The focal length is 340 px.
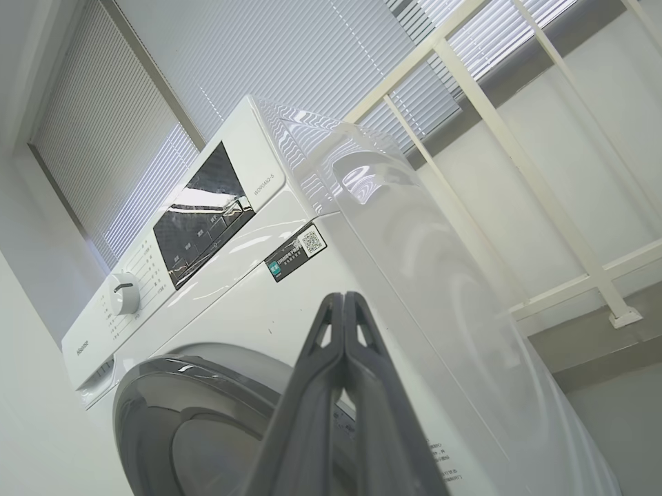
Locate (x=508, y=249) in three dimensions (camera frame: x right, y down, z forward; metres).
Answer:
(0.510, 0.005, 0.973)

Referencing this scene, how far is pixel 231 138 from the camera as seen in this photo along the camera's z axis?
1.035ft

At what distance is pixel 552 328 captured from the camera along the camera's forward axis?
1.00 m

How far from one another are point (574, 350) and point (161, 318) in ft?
3.26

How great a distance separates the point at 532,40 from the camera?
846 millimetres

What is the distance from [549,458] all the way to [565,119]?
32.57 inches

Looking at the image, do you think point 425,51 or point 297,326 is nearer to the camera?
point 297,326

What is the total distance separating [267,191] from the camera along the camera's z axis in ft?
0.97

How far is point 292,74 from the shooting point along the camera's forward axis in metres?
1.12

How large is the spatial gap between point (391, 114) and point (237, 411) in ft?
3.02

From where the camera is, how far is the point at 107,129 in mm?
1586

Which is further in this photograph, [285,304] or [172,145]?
[172,145]

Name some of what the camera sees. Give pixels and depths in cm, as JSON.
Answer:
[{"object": "control panel", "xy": [206, 221], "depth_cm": 33.7}, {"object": "machine", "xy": [236, 302], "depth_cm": 32.6}]

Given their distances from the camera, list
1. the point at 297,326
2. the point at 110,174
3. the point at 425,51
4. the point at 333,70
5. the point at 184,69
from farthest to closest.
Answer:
1. the point at 110,174
2. the point at 184,69
3. the point at 333,70
4. the point at 425,51
5. the point at 297,326

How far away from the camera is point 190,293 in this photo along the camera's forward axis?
355 mm

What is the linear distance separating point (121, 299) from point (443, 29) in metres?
0.93

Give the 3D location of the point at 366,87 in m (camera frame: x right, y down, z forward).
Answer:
(0.110, -0.493, 1.041)

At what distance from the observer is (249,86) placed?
1203mm
